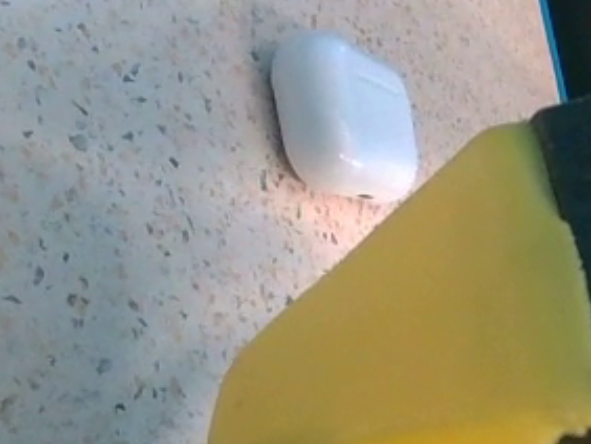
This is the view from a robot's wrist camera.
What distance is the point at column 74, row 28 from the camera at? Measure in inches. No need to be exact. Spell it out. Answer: seven inches
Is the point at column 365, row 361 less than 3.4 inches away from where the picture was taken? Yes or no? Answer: yes
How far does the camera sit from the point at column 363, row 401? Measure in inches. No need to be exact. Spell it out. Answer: two inches
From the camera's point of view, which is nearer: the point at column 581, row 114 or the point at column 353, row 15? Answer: the point at column 581, row 114
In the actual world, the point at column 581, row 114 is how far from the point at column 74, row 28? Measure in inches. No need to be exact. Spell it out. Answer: five inches
